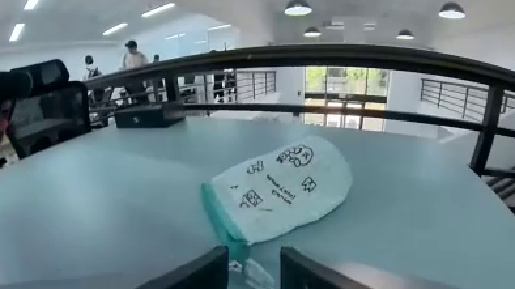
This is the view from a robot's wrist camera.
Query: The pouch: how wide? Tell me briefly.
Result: I'd put it at 10.6 cm.
